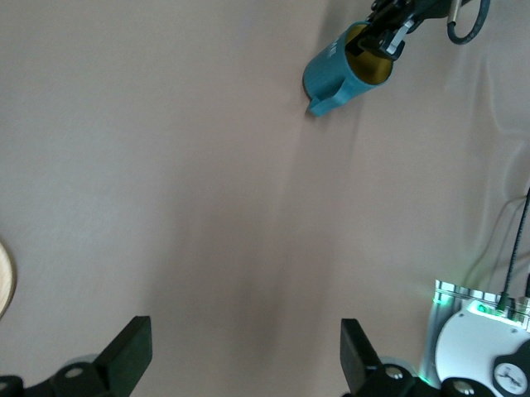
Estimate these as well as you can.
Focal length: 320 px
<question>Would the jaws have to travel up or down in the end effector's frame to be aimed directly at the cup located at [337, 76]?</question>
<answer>up</answer>
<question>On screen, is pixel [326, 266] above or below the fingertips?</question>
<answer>above</answer>
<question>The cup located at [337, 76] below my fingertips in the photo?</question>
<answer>no</answer>
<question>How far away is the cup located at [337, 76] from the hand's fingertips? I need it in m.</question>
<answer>approximately 0.332 m</answer>
